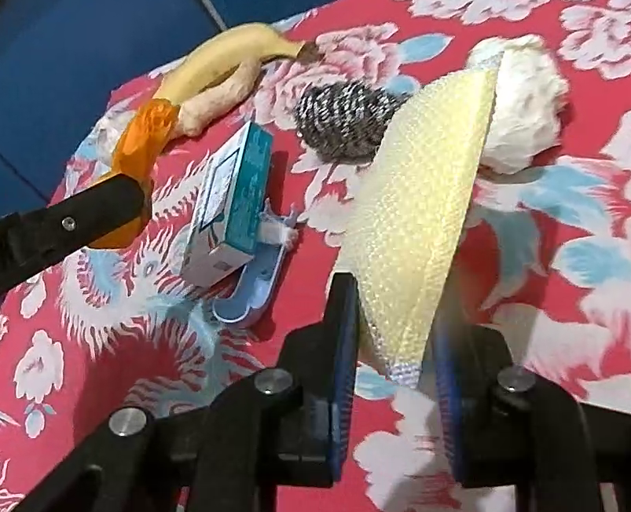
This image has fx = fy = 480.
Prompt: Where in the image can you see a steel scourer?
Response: [343, 117]

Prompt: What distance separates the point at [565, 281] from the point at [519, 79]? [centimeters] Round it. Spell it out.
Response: Nine centimetres.

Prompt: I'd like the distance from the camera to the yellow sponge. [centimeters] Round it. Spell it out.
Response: Twelve centimetres.

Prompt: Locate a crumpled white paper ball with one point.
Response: [524, 109]

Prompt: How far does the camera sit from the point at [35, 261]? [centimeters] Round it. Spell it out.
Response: Thirteen centimetres.

